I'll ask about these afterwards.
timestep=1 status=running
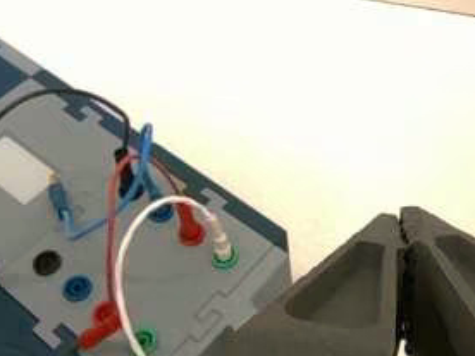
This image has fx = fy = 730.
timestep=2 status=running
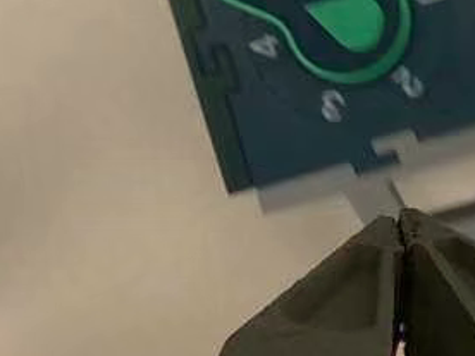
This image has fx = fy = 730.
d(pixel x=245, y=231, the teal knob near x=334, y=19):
15.4 centimeters
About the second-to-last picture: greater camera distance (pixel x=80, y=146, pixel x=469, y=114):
pixel x=469, y=114
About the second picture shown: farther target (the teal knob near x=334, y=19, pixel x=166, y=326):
pixel x=166, y=326
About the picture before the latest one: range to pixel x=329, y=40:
58.6 centimeters
